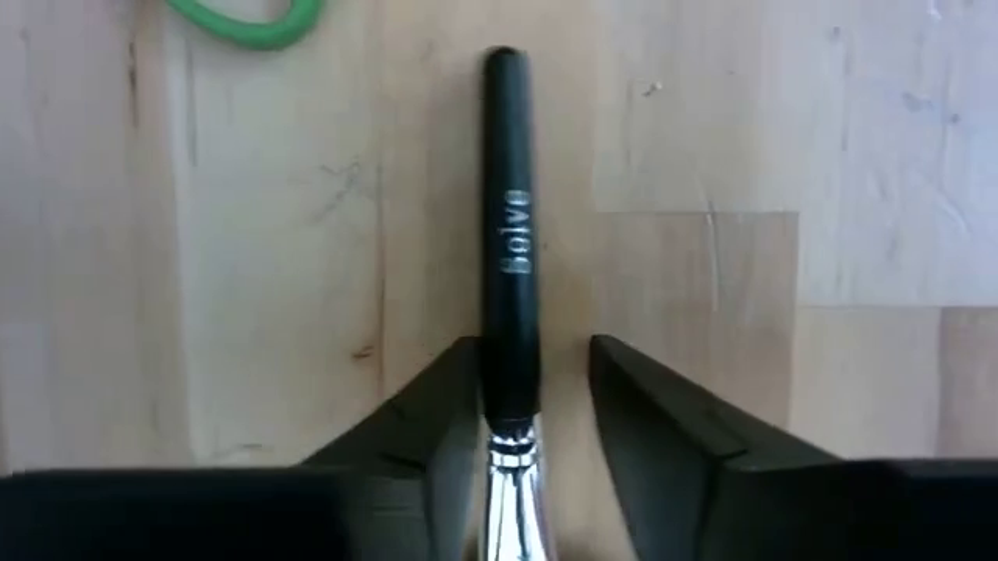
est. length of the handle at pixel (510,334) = 7.4 cm
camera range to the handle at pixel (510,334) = 9.5 cm
